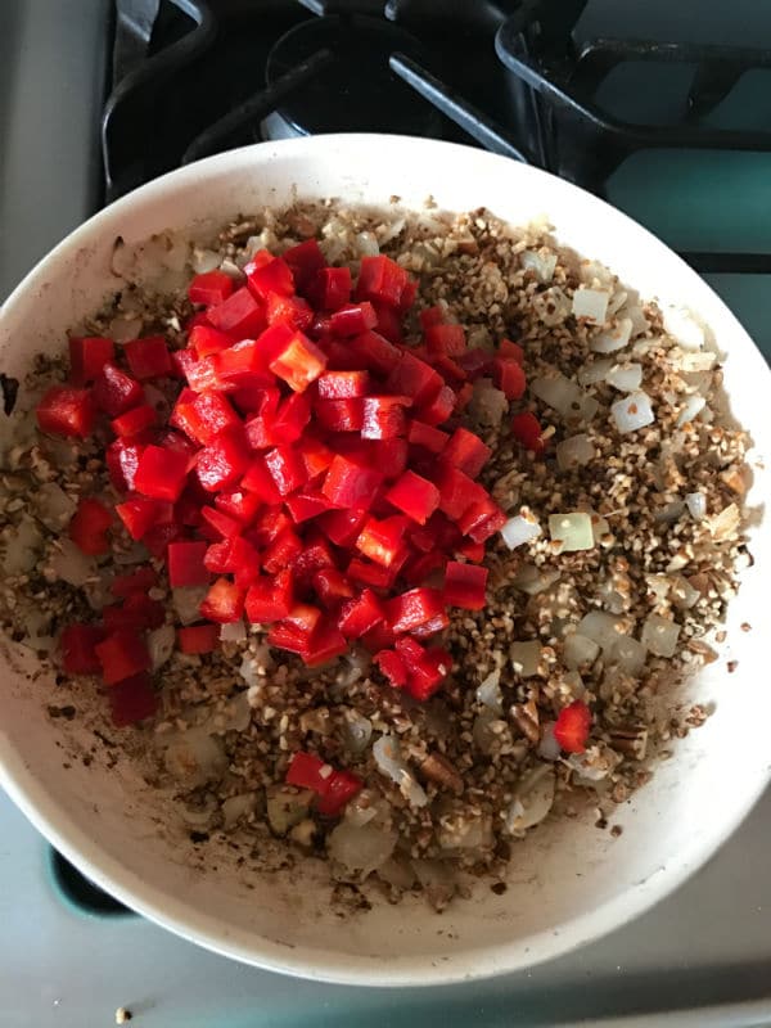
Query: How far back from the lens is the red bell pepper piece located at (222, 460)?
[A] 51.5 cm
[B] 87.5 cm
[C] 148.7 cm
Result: [A] 51.5 cm
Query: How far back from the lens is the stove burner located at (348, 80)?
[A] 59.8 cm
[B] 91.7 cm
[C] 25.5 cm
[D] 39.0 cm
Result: [A] 59.8 cm
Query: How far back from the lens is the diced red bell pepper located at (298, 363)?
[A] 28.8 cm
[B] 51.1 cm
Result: [B] 51.1 cm
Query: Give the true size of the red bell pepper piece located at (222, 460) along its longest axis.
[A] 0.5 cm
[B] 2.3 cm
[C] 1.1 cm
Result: [B] 2.3 cm
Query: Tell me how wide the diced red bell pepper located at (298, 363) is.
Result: 1.5 cm.
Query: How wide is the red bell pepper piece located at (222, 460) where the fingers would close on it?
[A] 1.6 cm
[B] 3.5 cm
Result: [A] 1.6 cm
